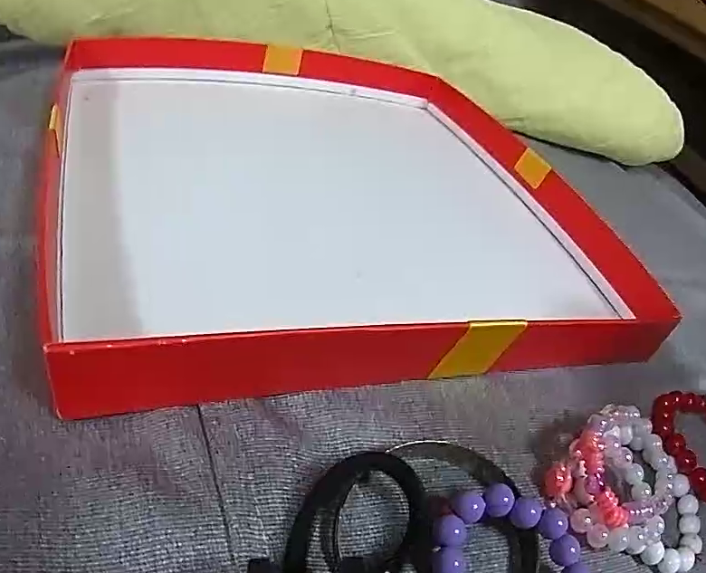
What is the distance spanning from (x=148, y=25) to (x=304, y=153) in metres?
0.174

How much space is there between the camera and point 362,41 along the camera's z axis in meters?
0.399

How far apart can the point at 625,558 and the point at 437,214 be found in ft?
0.593

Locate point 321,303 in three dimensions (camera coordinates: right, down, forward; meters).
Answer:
(-0.011, 0.006, 0.200)

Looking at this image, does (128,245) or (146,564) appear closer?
(146,564)

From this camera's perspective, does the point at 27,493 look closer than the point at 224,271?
Yes

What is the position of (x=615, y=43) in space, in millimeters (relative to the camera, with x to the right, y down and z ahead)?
(545, -541, 1001)

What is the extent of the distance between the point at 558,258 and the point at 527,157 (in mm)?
84

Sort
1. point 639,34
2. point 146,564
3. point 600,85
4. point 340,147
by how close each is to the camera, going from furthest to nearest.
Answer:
point 639,34
point 600,85
point 340,147
point 146,564

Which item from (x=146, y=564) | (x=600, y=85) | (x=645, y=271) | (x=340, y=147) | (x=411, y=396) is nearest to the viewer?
(x=146, y=564)

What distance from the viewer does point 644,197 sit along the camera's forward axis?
0.505 metres

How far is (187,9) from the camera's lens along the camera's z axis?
346 millimetres

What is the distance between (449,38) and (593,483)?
364 mm

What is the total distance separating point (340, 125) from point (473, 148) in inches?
3.98

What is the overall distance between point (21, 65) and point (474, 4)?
357 millimetres

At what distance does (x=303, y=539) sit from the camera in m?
0.129

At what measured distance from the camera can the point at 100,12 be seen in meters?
0.325

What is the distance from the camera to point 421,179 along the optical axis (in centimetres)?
30.6

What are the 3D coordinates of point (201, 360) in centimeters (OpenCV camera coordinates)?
(-4.0, 1.9, 14.4)

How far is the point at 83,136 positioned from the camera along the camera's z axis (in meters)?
0.252

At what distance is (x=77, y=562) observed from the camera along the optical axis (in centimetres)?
10.8

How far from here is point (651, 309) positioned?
254 mm

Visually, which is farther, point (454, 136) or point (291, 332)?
point (454, 136)
